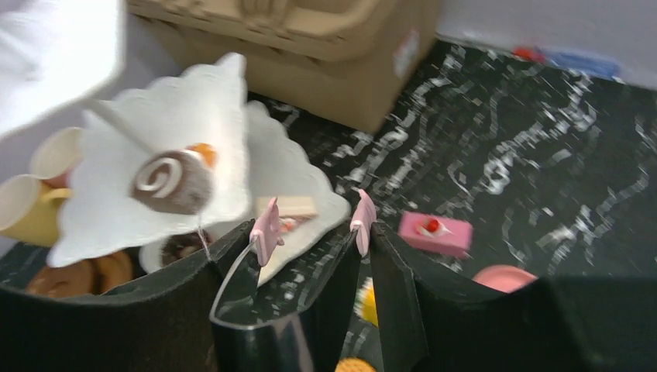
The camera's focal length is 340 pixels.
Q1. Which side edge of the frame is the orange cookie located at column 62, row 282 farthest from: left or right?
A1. right

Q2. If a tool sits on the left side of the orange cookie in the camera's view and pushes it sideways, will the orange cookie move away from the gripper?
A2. no

